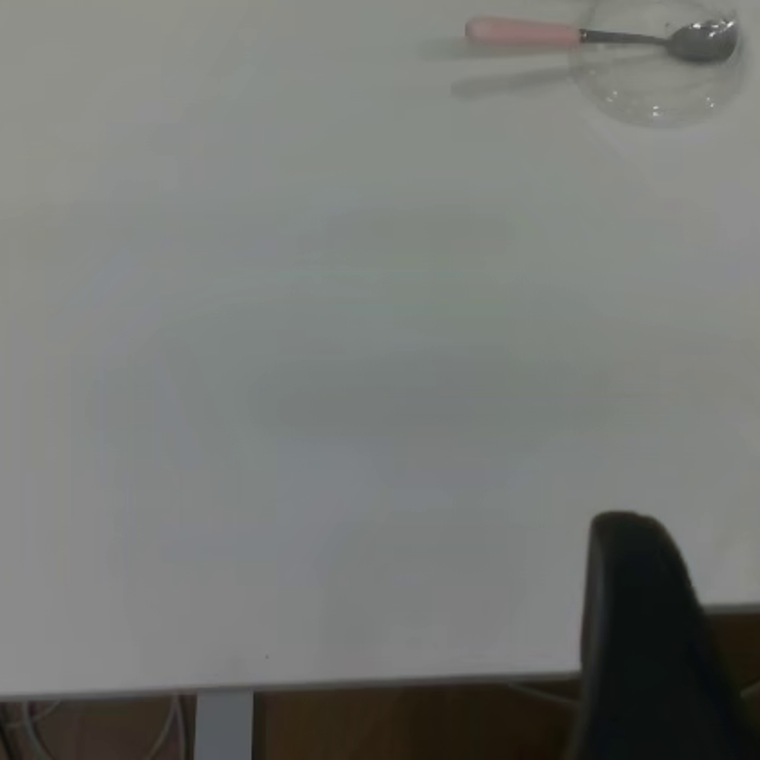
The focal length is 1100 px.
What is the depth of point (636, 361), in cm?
50.0
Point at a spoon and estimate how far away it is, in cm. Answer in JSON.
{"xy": [708, 40], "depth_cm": 57.2}
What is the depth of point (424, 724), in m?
1.121
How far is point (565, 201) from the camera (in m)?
0.536
